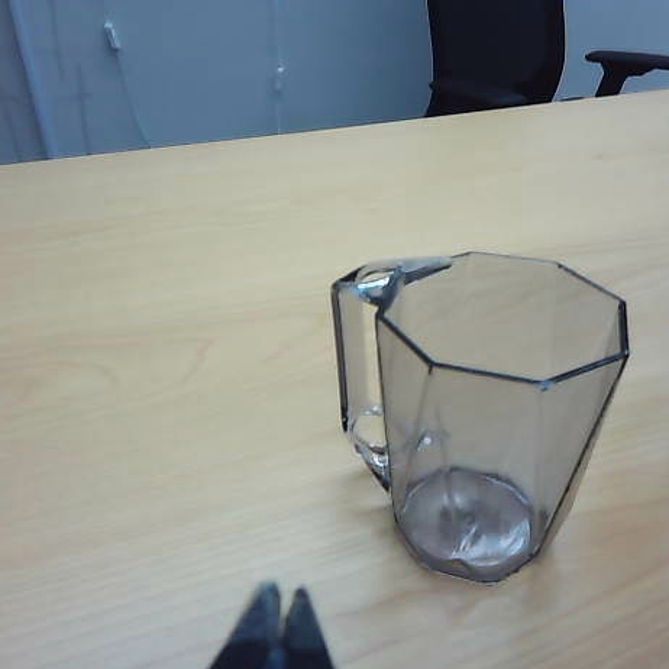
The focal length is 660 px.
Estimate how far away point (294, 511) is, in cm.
27.7
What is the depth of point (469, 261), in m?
0.244
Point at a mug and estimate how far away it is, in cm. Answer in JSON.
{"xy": [498, 448], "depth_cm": 20.2}
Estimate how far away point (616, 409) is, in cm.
33.1
